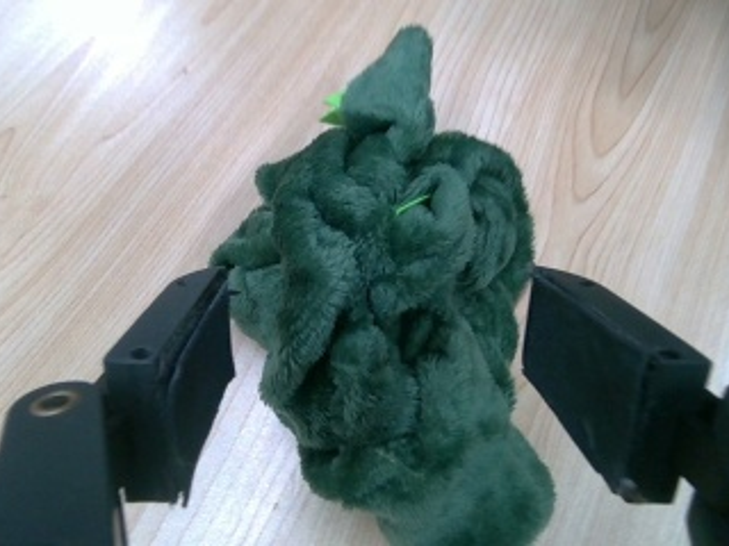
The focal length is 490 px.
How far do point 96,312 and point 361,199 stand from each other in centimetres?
14.4

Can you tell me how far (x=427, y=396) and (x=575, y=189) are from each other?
145mm

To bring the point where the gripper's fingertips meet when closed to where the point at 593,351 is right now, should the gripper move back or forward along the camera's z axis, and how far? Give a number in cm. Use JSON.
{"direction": "back", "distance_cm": 2.8}

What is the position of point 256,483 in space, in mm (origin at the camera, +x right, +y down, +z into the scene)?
(-42, 81, 186)

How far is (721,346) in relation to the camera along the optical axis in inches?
8.30

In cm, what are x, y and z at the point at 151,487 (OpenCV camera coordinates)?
(-3.2, 3.2, 7.1)

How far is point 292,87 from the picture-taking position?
0.254 m

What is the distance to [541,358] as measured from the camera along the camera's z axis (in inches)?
4.03

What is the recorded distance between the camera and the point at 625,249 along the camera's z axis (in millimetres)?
225

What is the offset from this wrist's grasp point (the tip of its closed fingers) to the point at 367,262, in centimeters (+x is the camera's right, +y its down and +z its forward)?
(-0.1, -0.9, 1.4)

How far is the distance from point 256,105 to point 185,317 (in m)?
0.196

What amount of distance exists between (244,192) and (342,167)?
100 mm

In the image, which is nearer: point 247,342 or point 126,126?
point 247,342

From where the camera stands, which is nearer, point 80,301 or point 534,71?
point 80,301

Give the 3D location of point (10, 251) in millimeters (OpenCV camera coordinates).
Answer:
(-166, -10, 217)

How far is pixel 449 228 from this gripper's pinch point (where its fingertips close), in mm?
35

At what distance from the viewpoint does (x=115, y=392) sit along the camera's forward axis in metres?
0.066

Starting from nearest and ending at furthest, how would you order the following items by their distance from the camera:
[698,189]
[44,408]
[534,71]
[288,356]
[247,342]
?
[44,408] < [288,356] < [247,342] < [698,189] < [534,71]

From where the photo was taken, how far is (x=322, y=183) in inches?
5.44

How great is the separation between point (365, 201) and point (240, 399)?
10.8 centimetres

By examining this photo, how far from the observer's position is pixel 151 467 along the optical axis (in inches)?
2.75

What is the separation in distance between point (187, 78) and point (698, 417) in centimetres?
26.2

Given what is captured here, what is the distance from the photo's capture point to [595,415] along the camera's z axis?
0.084 metres

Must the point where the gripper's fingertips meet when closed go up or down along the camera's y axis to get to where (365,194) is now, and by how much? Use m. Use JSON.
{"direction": "up", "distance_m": 0.028}

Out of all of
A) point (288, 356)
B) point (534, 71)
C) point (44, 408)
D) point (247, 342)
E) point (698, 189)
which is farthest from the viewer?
point (534, 71)

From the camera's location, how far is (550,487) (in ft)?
0.510

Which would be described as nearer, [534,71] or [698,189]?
[698,189]
